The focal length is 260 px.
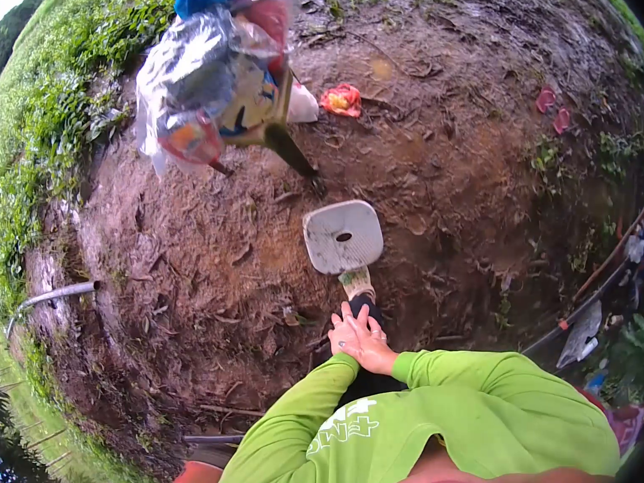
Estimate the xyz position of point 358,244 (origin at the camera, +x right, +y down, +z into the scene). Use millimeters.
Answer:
(128, 12, 888)

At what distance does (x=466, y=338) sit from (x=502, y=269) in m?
0.414

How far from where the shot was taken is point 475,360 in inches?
12.79

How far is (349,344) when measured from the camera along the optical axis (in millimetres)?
508

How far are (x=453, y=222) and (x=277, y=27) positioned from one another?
99.2 centimetres

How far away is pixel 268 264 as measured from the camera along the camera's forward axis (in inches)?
42.26

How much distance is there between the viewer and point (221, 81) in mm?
448

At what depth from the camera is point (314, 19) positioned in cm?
107.5

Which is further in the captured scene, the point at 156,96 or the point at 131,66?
the point at 131,66

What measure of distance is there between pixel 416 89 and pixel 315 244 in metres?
0.842

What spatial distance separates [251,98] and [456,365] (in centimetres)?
70.9

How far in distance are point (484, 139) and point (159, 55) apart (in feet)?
4.189

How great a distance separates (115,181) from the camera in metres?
1.136

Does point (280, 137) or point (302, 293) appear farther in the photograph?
point (302, 293)

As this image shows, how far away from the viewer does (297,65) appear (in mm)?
1028

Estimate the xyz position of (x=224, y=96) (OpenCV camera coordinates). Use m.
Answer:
(-0.214, -0.324, 0.480)

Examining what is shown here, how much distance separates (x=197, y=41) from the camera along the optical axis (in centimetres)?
39.9

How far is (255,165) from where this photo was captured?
3.441 ft

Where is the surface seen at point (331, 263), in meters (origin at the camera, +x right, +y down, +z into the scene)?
(0.032, 0.077, 0.880)

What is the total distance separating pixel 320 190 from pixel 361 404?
86.3 centimetres

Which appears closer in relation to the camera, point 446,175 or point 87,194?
point 446,175

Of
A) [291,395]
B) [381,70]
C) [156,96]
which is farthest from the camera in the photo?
[381,70]

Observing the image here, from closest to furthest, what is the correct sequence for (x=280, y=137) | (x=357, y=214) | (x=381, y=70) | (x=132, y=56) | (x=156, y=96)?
(x=156, y=96) < (x=280, y=137) < (x=357, y=214) < (x=381, y=70) < (x=132, y=56)
